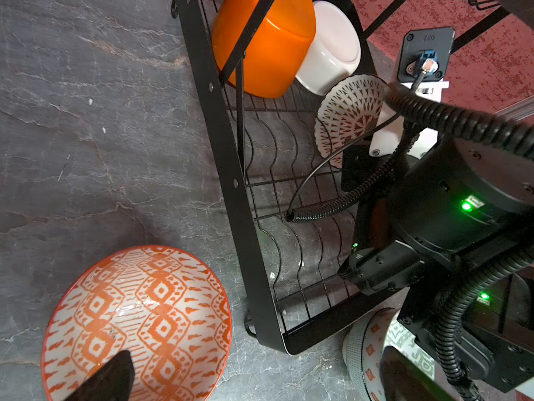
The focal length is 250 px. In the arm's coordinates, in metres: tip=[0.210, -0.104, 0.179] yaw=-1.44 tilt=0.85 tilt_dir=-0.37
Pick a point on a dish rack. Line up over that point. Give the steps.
Dish rack: at (231, 172)
Where the gripper would land: (175, 322)
Gap right in the image ≈ 0.039 m
Gap up in the image ≈ 0.129 m
Image right, in the arm's axes = (cos(yaw), sin(yaw)) = (cos(-1.44), sin(-1.44)) = (0.130, -0.991)
Image up, in the arm's axes = (-sin(yaw), cos(yaw)) = (0.991, 0.130)
Move = gap right × image right + gap up × image up = 0.039 × (0.130, -0.991) + 0.129 × (0.991, 0.130) = (0.133, -0.022) m
Target = tip + move = (0.210, -0.104) + (0.133, -0.022) = (0.343, -0.126) m
Distance to move = √(0.133² + (-0.022)²) = 0.135 m
Lined up already (within 0.02 m)? 0.135 ≥ 0.02, so no
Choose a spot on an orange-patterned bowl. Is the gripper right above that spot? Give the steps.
Orange-patterned bowl: at (142, 322)
Where the gripper would land: (175, 322)
Gap right in the image ≈ -0.026 m
Gap up in the image ≈ 0.001 m
Image right, in the arm's axes = (cos(yaw), sin(yaw)) = (cos(-1.44), sin(-1.44)) = (0.130, -0.991)
Image up, in the arm's axes = (-sin(yaw), cos(yaw)) = (0.991, 0.130)
Move = gap right × image right + gap up × image up = -0.026 × (0.130, -0.991) + 0.001 × (0.991, 0.130) = (-0.002, 0.026) m
Target = tip + move = (0.210, -0.104) + (-0.002, 0.026) = (0.208, -0.078) m
Distance to move = √((-0.002)² + 0.026²) = 0.026 m
Lined up (within 0.02 m)? 0.026 ≥ 0.02, so no
